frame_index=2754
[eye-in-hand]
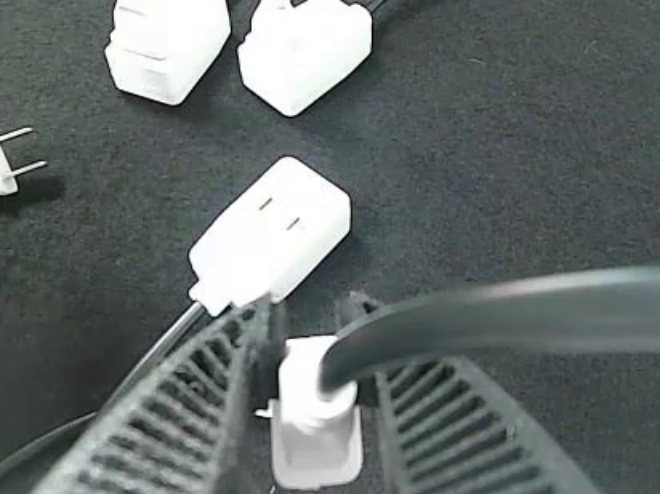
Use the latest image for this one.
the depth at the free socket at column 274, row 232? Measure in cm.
22.4 cm

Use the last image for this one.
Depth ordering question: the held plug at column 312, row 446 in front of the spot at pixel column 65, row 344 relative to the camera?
yep

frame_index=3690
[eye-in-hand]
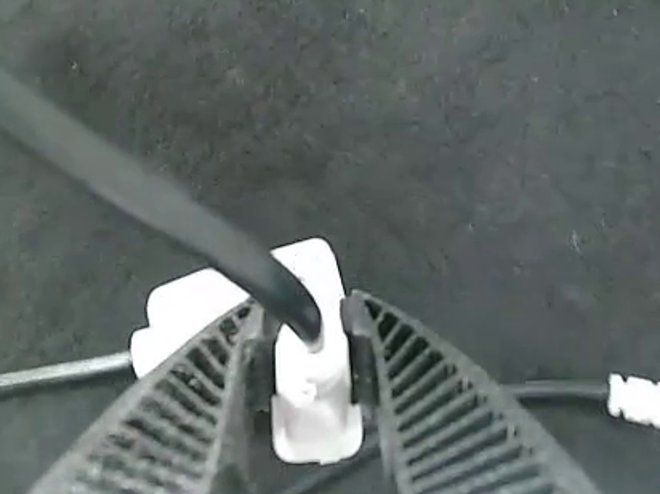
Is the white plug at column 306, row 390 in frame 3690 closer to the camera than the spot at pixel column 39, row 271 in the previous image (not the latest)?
yep

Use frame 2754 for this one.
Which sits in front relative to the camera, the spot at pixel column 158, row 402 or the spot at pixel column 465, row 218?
the spot at pixel column 158, row 402

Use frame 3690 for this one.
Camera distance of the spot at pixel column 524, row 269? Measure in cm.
19.9 cm

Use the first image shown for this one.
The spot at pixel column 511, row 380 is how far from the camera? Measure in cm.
21.6 cm

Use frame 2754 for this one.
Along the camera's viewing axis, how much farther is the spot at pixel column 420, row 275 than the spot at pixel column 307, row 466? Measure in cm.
11.9 cm

